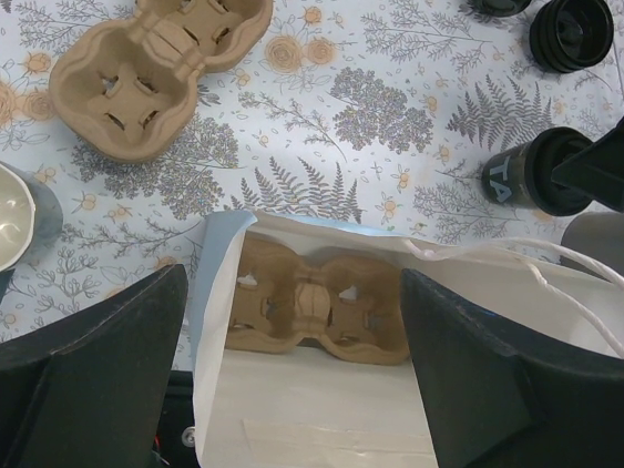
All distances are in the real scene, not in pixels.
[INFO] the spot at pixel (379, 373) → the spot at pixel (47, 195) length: 0.310 metres
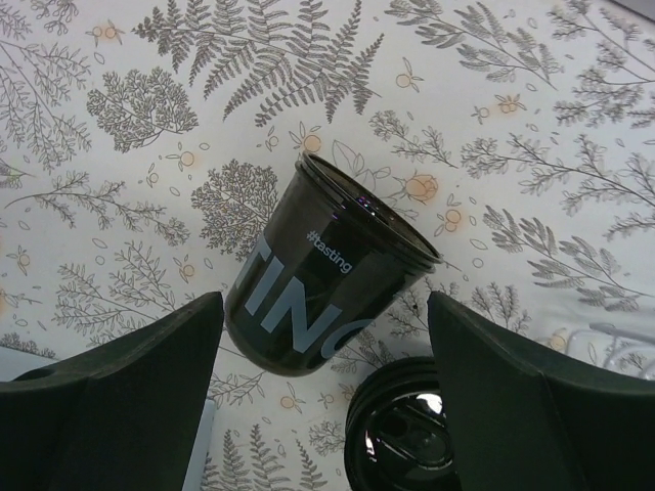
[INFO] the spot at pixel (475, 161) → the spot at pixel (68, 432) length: 0.237 metres
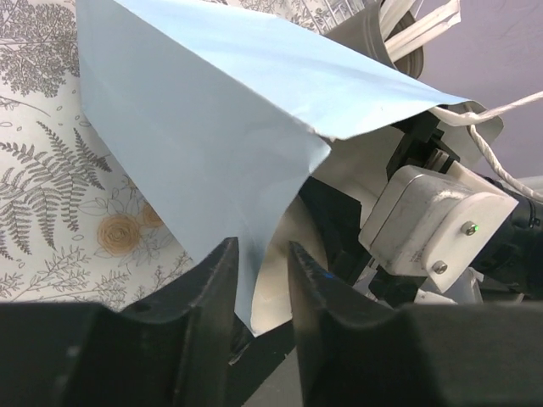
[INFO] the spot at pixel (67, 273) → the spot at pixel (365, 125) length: 0.283 metres
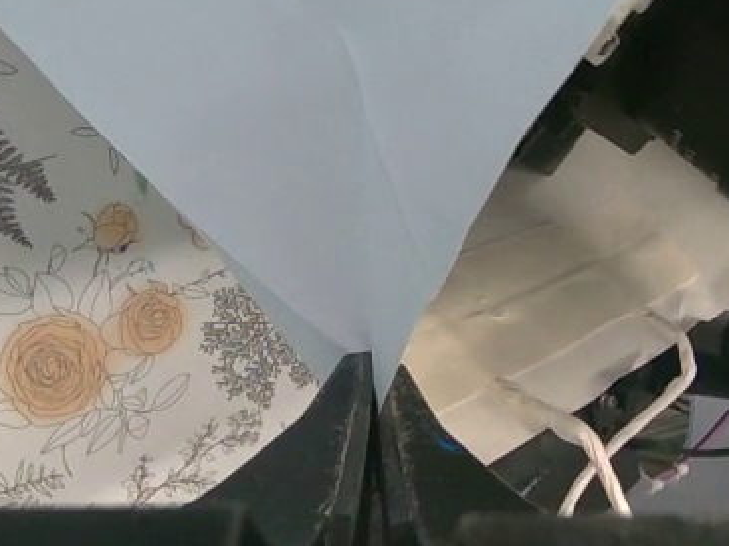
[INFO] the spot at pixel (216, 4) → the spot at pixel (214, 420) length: 0.211 metres
